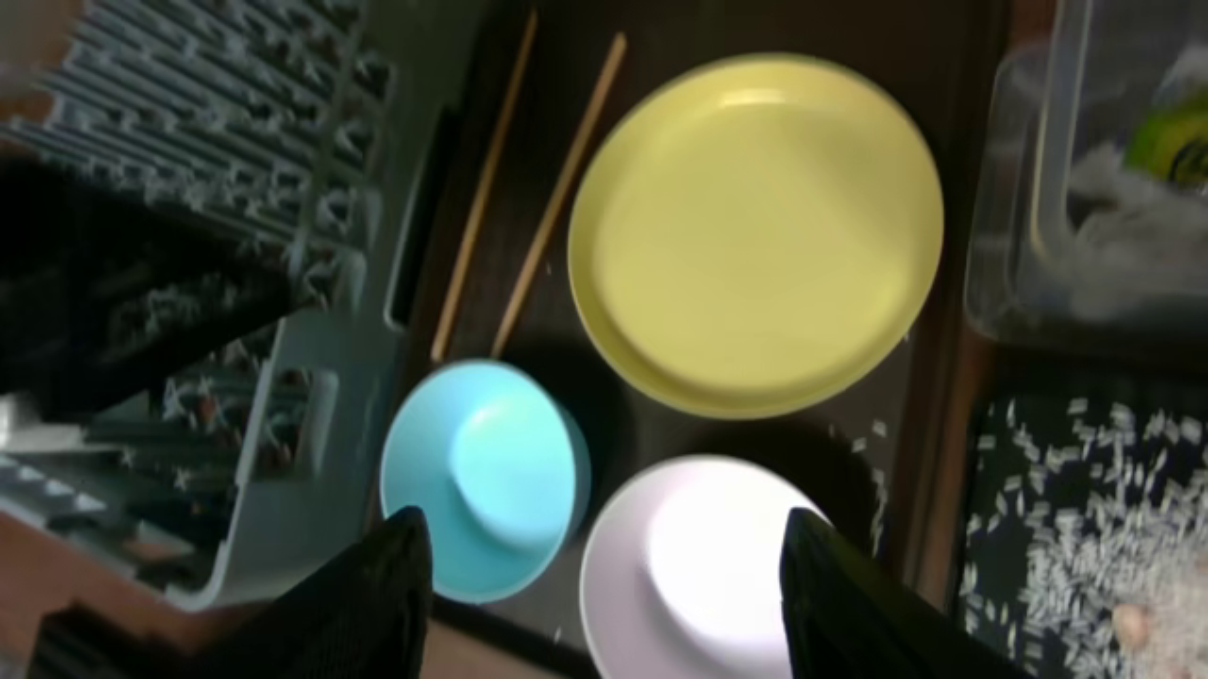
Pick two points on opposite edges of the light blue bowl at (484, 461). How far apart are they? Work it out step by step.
True span ≈ 11.7 cm
Opposite edges: (405, 405), (554, 555)
Apparent span = √((554 − 405)² + (555 − 405)²) = 211 px
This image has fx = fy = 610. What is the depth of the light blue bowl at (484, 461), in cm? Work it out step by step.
Distance = focal length × true span ÷ apparent span = 610 × 11.7 ÷ 211 = 33.8 cm
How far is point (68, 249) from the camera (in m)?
0.169
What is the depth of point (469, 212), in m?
0.402
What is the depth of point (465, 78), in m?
0.410
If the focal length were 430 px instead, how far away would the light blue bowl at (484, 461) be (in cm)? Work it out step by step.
Distance = focal length × true span ÷ apparent span = 430 × 11.7 ÷ 211 = 23.8 cm
